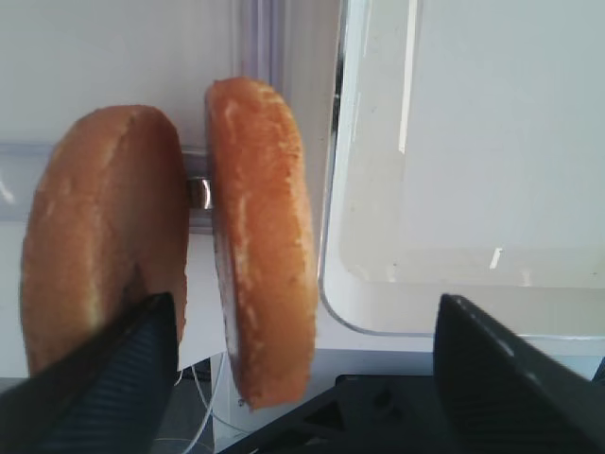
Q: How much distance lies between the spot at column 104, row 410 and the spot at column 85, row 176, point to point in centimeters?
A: Close to 4.9 centimetres.
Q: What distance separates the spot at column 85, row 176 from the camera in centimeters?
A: I'd say 10.3 centimetres.
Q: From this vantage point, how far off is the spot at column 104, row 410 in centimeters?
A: It's 8.1 centimetres away.
